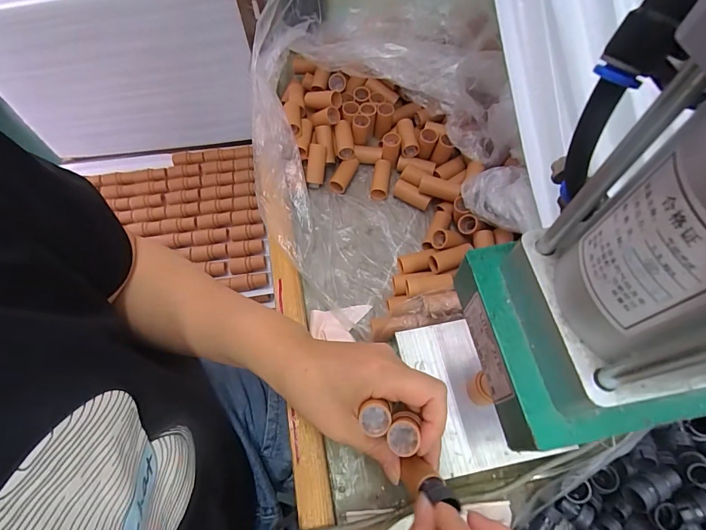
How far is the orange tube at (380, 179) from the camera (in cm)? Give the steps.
Opposite edges: (383, 159), (377, 200)
Physical size ≈ 5.1 cm
Size in pixels = √((383 − 377)² + (200 − 159)²) = 41 px
Focal length ≈ 390 px
Depth = focal length × physical size / size in pixels = 390 × 5.1 / 41 = 48.5 cm
